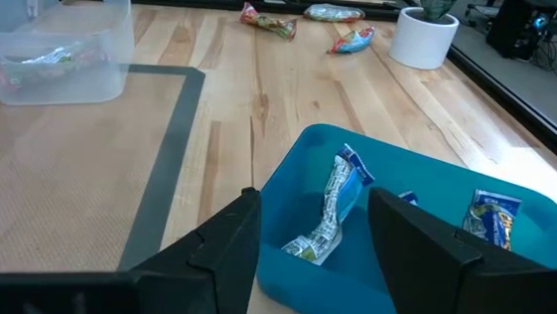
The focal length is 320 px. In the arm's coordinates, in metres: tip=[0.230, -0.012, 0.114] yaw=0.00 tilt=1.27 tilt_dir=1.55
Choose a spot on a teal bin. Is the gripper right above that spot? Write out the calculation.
Teal bin: at (437, 194)
Going straight down, the gripper lands: below the image
Gap right in the image ≈ 0.108 m
Gap up in the image ≈ 0.100 m
Image right, in the arm's axes = (cos(yaw), sin(yaw)) = (cos(0.00), sin(0.00)) = (1.000, 0.000)
Image up, in the arm's axes = (-sin(yaw), cos(yaw)) = (0.000, 1.000)
Move = gap right · image right + gap up · image up = 0.108 · (1.000, 0.000) + 0.100 · (0.000, 1.000) = (0.108, 0.100) m
Goal = tip + move = (0.230, -0.012) + (0.108, 0.100) = (0.338, 0.088) m
Length of the move = √(0.108² + 0.100²) = 0.147 m
Lined up (within 0.02 m)? 0.147 ≥ 0.02, so no
